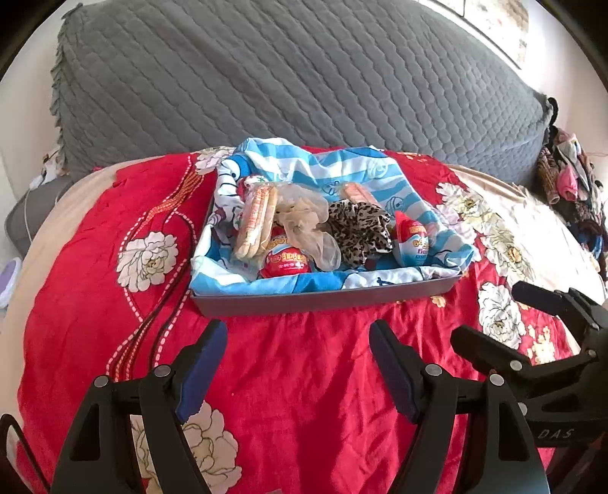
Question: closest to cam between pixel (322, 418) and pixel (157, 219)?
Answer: pixel (322, 418)

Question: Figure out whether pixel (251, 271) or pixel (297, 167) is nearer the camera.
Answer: pixel (251, 271)

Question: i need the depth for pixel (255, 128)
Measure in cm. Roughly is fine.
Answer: 51 centimetres

